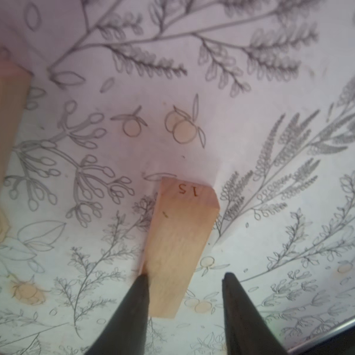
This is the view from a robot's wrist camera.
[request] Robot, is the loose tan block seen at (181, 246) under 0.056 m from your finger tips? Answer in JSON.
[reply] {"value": true}
